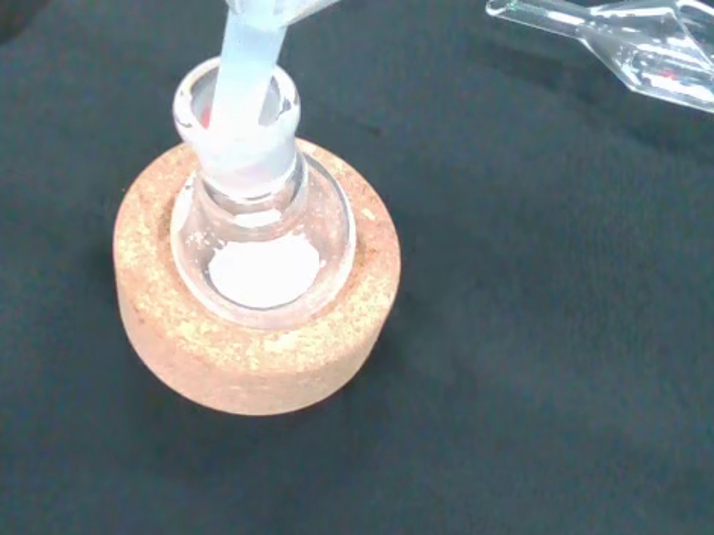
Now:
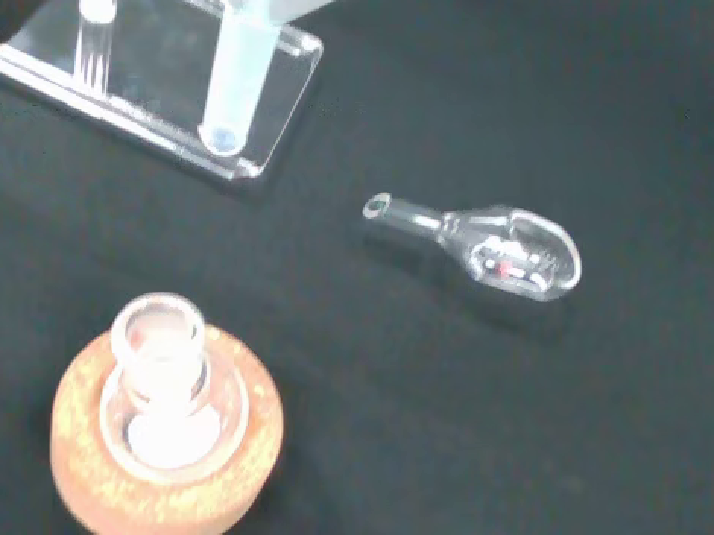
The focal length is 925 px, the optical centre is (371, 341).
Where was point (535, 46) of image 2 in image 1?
out of view
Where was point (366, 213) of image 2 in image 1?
[490, 10]
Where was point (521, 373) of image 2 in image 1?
[694, 201]
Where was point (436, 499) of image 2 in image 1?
[593, 353]
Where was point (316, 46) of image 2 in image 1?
out of view
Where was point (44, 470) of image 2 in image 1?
[113, 317]
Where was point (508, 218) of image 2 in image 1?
[671, 8]
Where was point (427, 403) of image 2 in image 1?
[576, 239]
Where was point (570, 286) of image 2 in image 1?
out of view
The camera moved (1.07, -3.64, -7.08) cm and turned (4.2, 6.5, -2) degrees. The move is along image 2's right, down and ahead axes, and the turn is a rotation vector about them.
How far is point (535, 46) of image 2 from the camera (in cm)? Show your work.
Same point in image 1: out of view, so can't triangulate
Estimated depth ≈ 53.9 cm
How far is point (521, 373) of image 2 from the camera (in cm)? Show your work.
Same point in image 1: (694, 201)
Lens distortion: small
Corrected for the turn = (694, 201) rotated by (-4.2, -6.5, 2) degrees = (582, 282)
Disparity in y = 282 - 373 = -91 px
Pixels from centre = 282 - 341 = -59 px
Depth = (focal length · move down - pixels from centre · move ahead) / disparity = (925 · (-3.64) - (-59) · (-7.08)) / (-91) = (-3367 - 417.72) / (-91) = -3784.72 / (-91) = 41.6 cm
